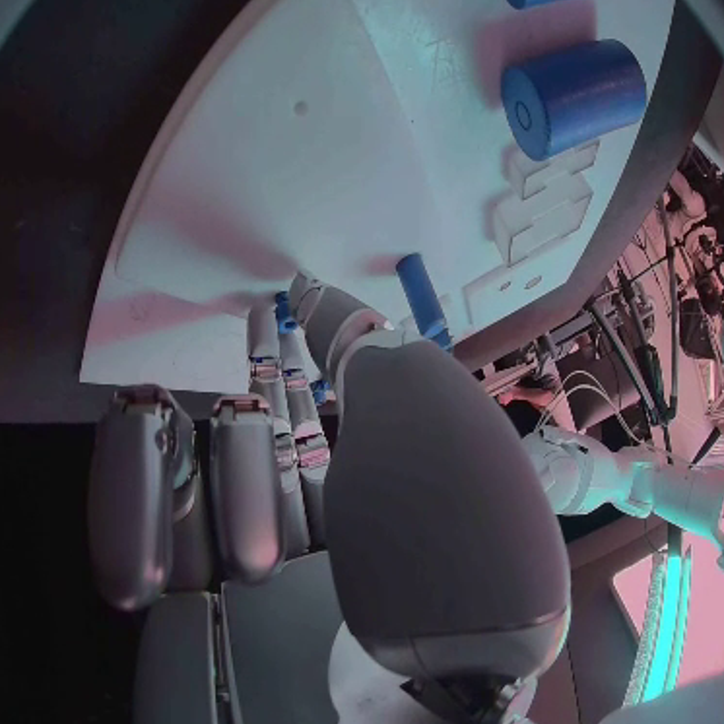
Query: Depth check: is the spot at pixel 455,202 in front of the spot at pixel 478,224 from the camera's point of view? Yes or no?
Result: Yes.
Query: Taking the spot at pixel 323,235 as the closer one, how much farther is the spot at pixel 204,344? Answer in a sentence.
Result: How much farther the spot at pixel 204,344 is than the spot at pixel 323,235 from the camera: 3.8cm.
Query: What's the camera's distance to the spot at pixel 263,185? Answer in a sentence.
Result: From where the picture was taken, the spot at pixel 263,185 is about 8.8cm away.
Query: Along the viewing direction, how far away is the spot at pixel 241,352? Answer in a sentence.
Result: The depth of the spot at pixel 241,352 is 18.6cm.
Query: The spot at pixel 134,369 is how far from the camera? Answer in a sentence.
Result: The spot at pixel 134,369 appears at a camera distance of 14.6cm.
Query: Find the distance between the spot at pixel 134,369 and the spot at pixel 204,344. Answer in a sentence.
Result: The distance separating the spot at pixel 134,369 and the spot at pixel 204,344 is roughly 5.9cm.
